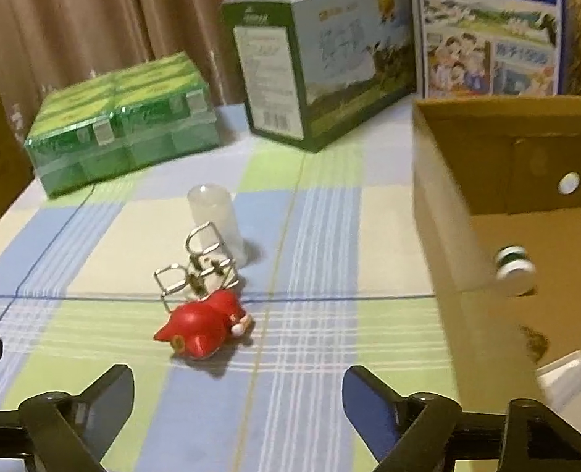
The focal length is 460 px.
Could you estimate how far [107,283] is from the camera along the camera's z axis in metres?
0.447

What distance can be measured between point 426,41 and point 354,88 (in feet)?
0.497

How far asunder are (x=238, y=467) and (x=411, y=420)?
0.224 m

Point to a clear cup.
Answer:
[218,222]

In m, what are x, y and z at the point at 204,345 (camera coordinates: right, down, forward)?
(-0.063, 0.081, 0.332)

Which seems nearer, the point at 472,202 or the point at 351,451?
the point at 351,451

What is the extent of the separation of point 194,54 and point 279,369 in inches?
55.46

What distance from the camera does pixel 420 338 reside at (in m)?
0.349

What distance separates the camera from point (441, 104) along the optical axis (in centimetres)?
38.8

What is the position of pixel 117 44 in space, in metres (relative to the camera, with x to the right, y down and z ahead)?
(-0.620, -0.721, 1.522)

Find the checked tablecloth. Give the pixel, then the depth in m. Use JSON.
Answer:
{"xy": [302, 238], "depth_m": 0.469}

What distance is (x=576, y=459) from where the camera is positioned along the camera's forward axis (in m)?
0.064

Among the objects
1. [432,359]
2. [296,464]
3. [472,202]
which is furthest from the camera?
[472,202]

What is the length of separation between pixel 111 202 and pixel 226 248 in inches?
9.33

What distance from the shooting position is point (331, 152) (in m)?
0.604

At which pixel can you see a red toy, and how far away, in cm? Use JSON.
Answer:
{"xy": [206, 324], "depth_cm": 33.6}

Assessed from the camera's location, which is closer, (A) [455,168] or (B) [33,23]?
(A) [455,168]

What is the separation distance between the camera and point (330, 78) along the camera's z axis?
57.7 cm

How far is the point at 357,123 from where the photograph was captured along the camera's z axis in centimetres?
65.0

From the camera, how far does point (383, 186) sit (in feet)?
1.729

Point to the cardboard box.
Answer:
(444,231)
